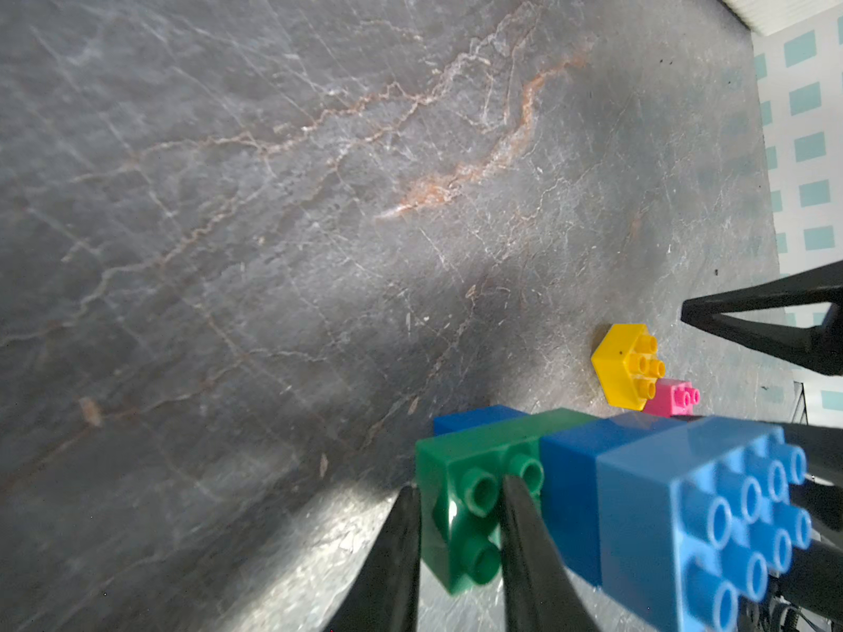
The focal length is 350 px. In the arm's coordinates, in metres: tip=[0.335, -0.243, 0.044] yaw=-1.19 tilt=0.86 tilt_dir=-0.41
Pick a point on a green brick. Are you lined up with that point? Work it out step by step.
Green brick: pixel (471, 493)
Spot straight below the gripper: (455, 507)
Offset right in the image ≈ -0.003 m
Offset up in the image ≈ 0.007 m
Image right, in the arm's axes = (cos(yaw), sin(yaw)) = (cos(-1.19), sin(-1.19)) = (0.372, -0.928)
Image up, in the arm's axes = (-sin(yaw), cos(yaw)) = (0.928, 0.372)
Move = offset right × image right + offset up × image up = -0.003 × (0.372, -0.928) + 0.007 × (0.928, 0.372) = (0.005, 0.005) m
New position = tip + move = (0.335, -0.243) + (0.005, 0.005) = (0.340, -0.238) m
Distance to move = √(0.005² + 0.005²) = 0.007 m
Lined up (within 0.02 m)? 0.007 < 0.02, so yes
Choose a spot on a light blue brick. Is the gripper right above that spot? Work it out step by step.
Light blue brick: pixel (700, 520)
Spot straight below the gripper: (455, 507)
Offset right in the image ≈ 0.026 m
Offset up in the image ≈ 0.006 m, after correcting for the viewing angle (in raw pixels, the point is below the landing spot)
Image right, in the arm's axes = (cos(yaw), sin(yaw)) = (cos(-1.19), sin(-1.19)) = (0.372, -0.928)
Image up, in the arm's axes = (-sin(yaw), cos(yaw)) = (0.928, 0.372)
Move = offset right × image right + offset up × image up = 0.026 × (0.372, -0.928) + 0.006 × (0.928, 0.372) = (0.015, -0.022) m
New position = tip + move = (0.335, -0.243) + (0.015, -0.022) = (0.350, -0.265) m
Distance to move = √(0.015² + (-0.022)²) = 0.027 m
Lined up (within 0.02 m)? 0.027 ≥ 0.02, so no
